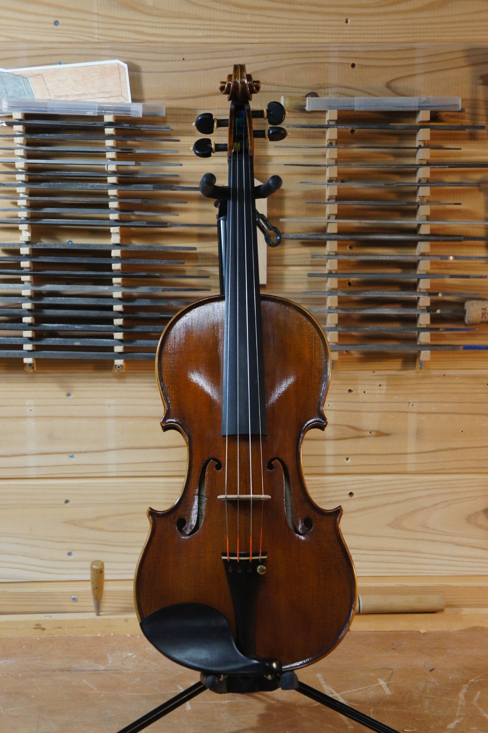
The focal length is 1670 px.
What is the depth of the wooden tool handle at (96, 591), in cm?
186.4
